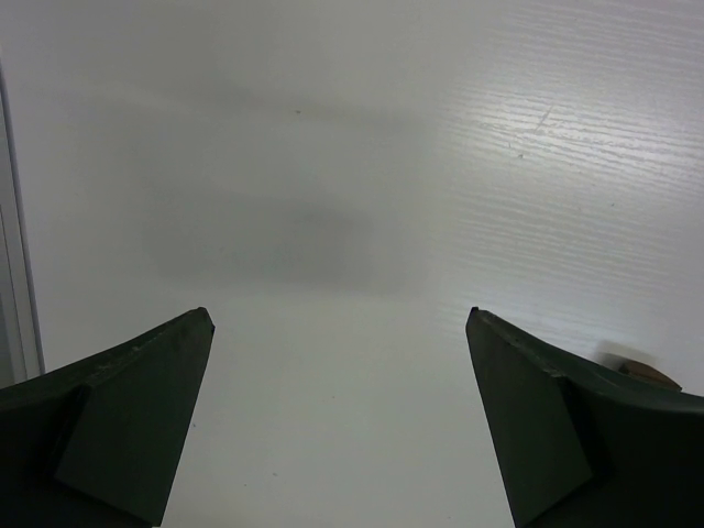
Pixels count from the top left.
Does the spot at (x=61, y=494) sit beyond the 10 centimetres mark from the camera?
no
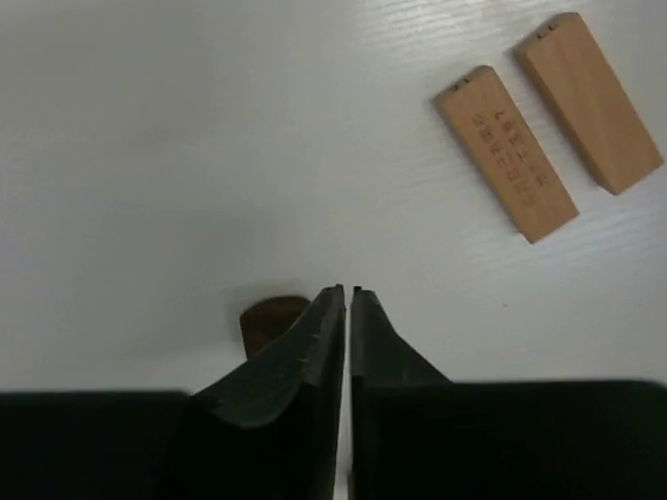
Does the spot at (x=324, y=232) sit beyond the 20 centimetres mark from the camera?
yes
